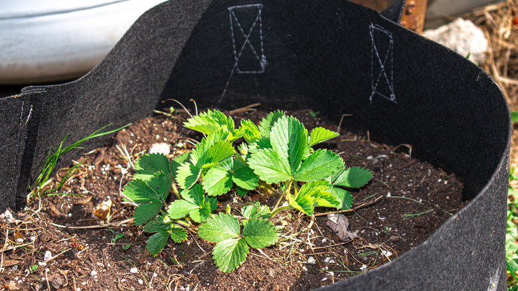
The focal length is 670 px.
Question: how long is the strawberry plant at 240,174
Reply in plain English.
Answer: 0.233 meters.

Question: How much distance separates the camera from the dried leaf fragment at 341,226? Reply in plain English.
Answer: About 0.695 meters.

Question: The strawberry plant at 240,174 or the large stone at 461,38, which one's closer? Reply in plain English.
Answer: That would be the strawberry plant.

